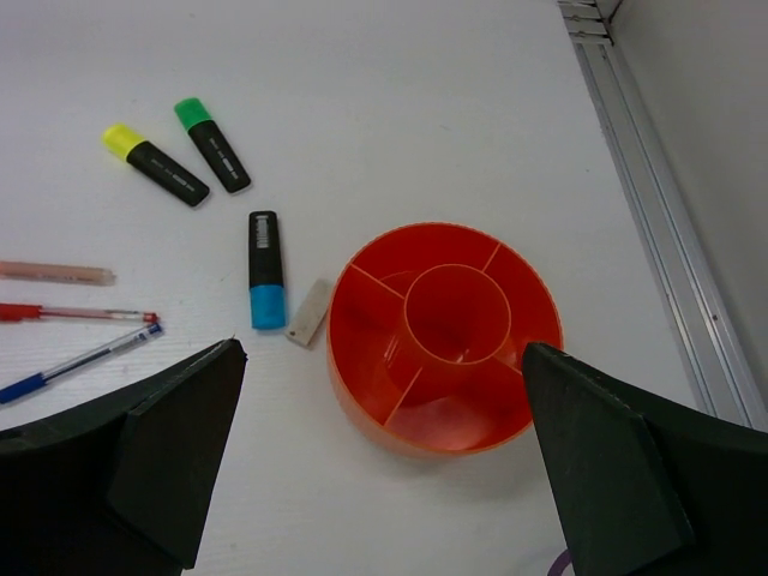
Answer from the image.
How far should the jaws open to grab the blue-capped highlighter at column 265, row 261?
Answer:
2.5 centimeters
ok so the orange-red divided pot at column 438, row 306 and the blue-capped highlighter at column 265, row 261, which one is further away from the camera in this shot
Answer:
the blue-capped highlighter
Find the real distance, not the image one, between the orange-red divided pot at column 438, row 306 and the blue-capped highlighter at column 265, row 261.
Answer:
14.6 centimeters
